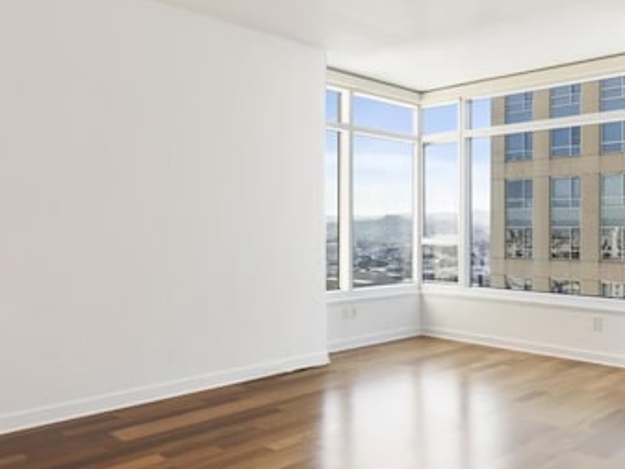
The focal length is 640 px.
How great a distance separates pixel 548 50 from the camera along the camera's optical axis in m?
5.24

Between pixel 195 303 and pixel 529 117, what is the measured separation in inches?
144

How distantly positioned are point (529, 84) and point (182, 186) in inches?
137

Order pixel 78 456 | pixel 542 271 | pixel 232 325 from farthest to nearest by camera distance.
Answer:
1. pixel 542 271
2. pixel 232 325
3. pixel 78 456

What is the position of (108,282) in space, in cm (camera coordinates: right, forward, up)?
(-129, 426, -31)

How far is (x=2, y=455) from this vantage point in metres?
3.50

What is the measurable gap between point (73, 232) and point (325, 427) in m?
1.95

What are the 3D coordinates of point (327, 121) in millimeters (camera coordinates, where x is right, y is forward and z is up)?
(153, 6056, 1071)

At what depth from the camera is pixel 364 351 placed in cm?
611

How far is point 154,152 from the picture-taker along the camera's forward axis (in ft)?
14.6

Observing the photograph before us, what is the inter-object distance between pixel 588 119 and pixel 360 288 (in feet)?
8.83

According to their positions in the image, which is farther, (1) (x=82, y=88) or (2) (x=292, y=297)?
(2) (x=292, y=297)

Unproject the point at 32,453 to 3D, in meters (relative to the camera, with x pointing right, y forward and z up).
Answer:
(-1.45, 3.52, -1.14)

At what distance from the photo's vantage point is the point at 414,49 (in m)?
5.30

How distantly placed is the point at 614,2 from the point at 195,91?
294 centimetres

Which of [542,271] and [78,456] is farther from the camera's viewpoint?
[542,271]

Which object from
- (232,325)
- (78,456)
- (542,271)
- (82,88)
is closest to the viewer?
(78,456)

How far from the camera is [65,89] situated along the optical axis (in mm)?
4034

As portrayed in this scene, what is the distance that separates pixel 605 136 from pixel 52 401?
15.7 feet

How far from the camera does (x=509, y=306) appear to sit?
6.12m

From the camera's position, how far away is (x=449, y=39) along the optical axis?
5018 mm

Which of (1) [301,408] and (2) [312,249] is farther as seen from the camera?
(2) [312,249]

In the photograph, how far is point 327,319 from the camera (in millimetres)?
5969
